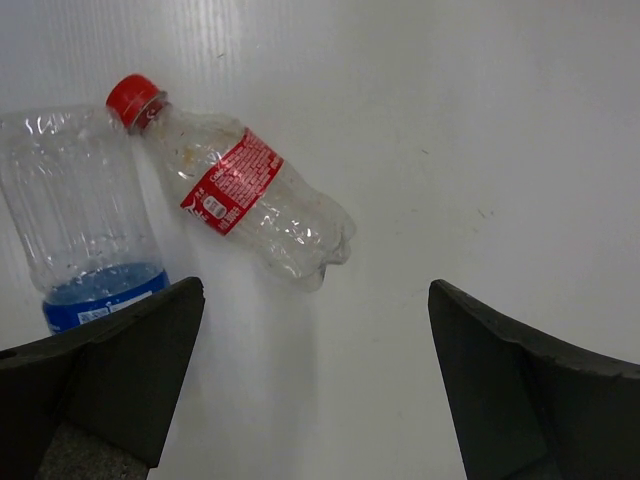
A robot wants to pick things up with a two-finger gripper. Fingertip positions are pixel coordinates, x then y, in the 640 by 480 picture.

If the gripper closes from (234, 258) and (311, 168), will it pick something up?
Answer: Yes

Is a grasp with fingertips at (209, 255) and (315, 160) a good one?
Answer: Yes

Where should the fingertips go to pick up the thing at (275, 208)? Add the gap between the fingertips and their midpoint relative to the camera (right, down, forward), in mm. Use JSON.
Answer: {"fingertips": [[199, 239], [281, 135]], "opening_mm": 81, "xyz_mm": [-54, -30, 240]}

